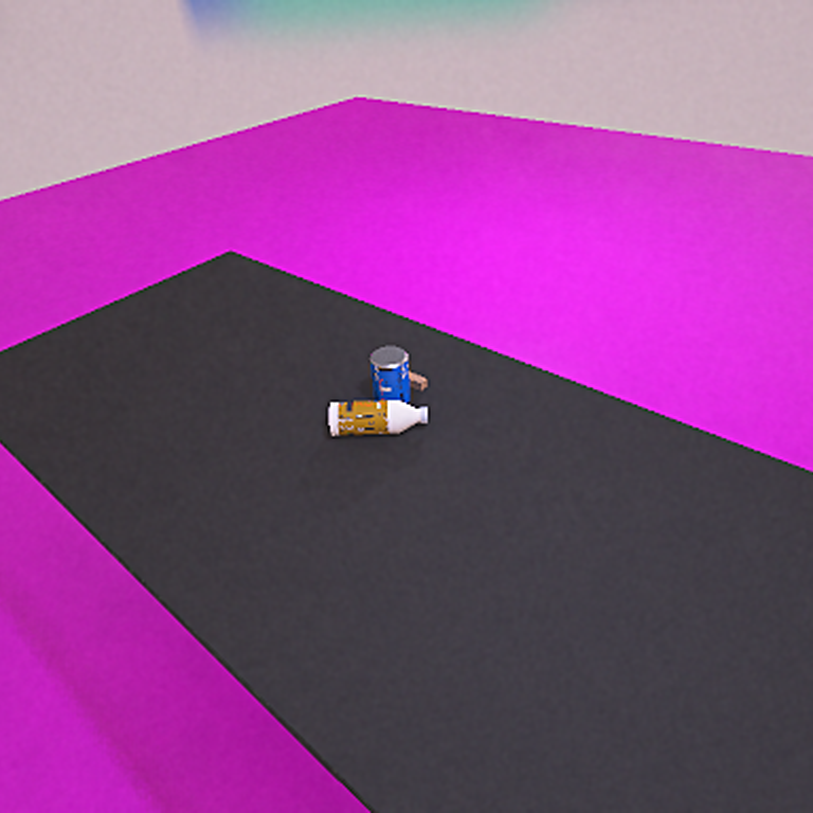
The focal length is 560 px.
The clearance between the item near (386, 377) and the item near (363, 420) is 2.3 cm.
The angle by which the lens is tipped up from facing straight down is 50°.
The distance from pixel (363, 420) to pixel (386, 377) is 9.9 cm.
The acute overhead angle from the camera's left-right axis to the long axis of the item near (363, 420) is 0°.
